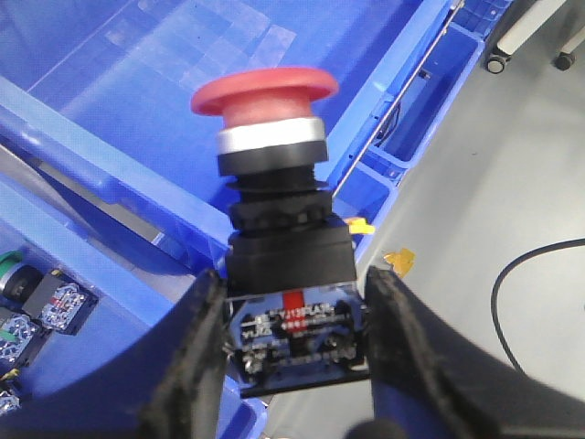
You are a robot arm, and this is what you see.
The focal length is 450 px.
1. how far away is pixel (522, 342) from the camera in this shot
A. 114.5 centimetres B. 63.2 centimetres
A
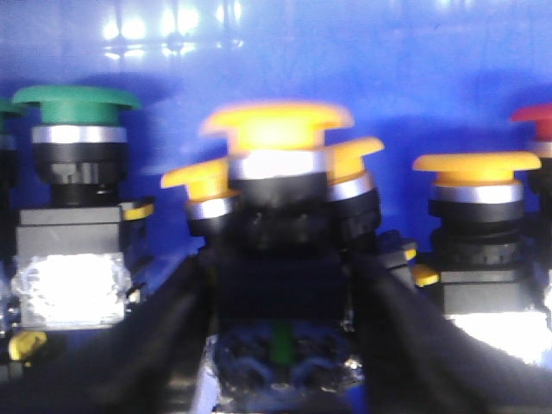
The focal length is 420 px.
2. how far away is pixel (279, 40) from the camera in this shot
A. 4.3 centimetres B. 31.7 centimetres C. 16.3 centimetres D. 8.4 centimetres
C
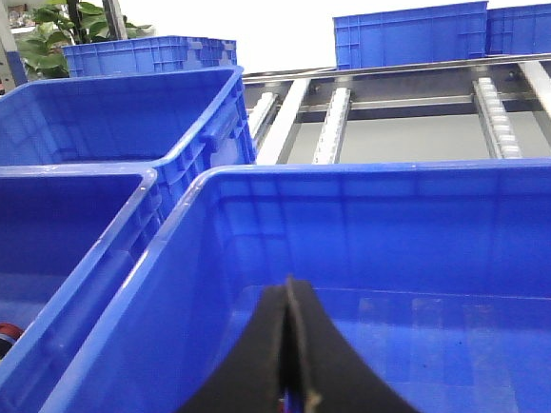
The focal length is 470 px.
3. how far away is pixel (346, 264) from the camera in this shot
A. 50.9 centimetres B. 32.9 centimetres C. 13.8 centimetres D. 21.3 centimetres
A
